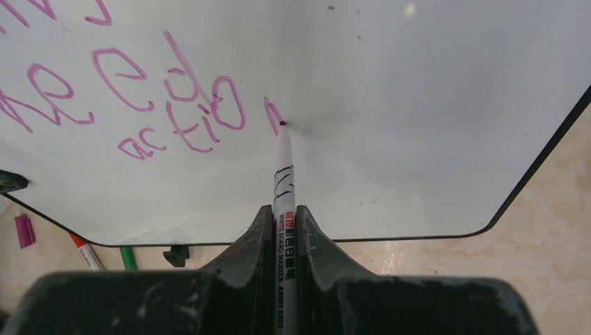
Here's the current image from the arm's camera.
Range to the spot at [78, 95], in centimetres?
Roughly 16.4 centimetres from the viewpoint.
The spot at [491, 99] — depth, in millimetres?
Roughly 152 millimetres.
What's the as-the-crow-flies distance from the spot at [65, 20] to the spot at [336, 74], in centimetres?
Somewhere around 12.1 centimetres.
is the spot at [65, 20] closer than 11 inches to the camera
Yes
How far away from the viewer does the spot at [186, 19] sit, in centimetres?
I'd say 12.6 centimetres.
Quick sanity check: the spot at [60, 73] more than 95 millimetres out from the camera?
Yes
